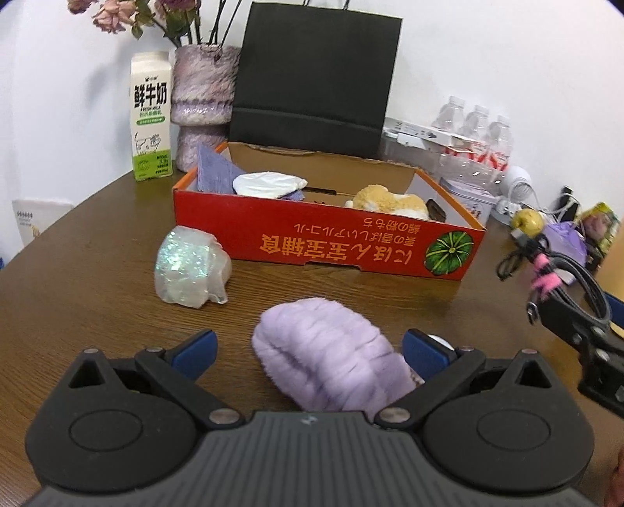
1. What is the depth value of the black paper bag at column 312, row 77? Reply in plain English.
Somewhere near 39.7 centimetres.
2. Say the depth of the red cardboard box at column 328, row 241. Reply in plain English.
I'd estimate 27.6 centimetres.
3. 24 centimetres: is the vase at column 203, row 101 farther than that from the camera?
yes
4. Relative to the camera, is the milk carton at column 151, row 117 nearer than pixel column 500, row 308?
no
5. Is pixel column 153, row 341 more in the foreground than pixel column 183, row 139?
yes
